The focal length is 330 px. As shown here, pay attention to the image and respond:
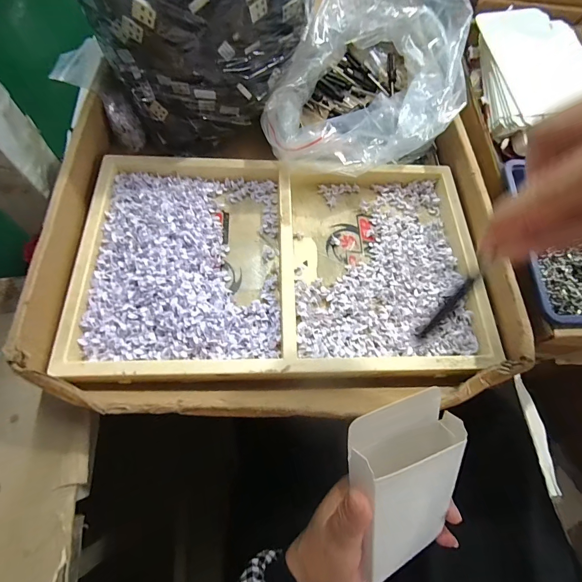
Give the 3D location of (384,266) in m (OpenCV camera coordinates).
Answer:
(0.082, -0.022, 0.285)

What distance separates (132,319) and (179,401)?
0.237 feet

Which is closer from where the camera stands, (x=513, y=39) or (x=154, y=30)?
(x=154, y=30)

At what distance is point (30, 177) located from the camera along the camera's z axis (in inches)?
8.91

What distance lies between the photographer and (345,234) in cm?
30.3

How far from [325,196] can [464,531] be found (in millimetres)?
365

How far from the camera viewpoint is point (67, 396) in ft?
0.653

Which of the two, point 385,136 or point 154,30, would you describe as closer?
point 154,30

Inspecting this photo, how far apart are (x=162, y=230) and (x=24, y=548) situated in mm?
229

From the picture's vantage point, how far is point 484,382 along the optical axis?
9.12 inches

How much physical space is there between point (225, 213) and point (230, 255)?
0.148 ft

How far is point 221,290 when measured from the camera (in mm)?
261

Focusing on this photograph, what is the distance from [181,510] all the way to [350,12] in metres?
0.973

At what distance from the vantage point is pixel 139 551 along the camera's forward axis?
683mm

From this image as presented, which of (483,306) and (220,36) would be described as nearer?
(220,36)

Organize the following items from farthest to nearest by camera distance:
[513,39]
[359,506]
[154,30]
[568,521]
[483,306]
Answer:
[568,521], [513,39], [483,306], [154,30], [359,506]

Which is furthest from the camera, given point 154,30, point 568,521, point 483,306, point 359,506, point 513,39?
point 568,521

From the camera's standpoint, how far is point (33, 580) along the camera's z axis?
0.646 feet

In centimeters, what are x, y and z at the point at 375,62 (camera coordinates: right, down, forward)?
(10.4, -28.2, 40.2)

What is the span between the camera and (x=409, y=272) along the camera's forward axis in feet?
0.929

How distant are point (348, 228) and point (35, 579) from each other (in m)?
0.331

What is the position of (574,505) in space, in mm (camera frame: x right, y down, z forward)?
(599, 453, 690)

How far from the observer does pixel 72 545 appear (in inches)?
8.40
